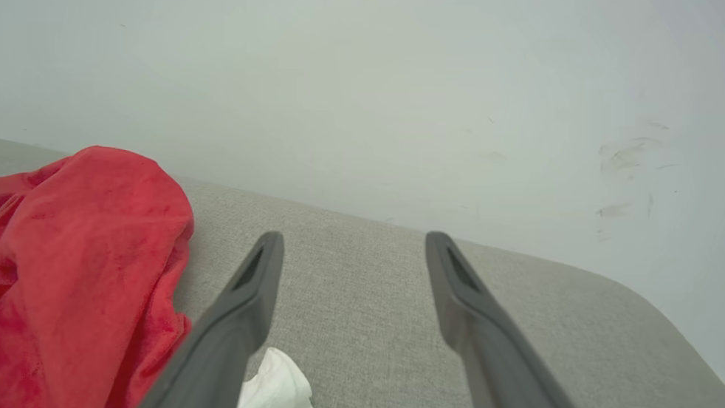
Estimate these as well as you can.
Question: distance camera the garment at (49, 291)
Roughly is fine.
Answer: 19cm

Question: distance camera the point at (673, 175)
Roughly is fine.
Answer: 57cm

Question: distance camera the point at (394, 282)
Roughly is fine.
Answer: 34cm

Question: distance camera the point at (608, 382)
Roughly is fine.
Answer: 28cm

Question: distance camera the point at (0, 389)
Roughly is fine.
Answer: 18cm

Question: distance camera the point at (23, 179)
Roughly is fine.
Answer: 28cm

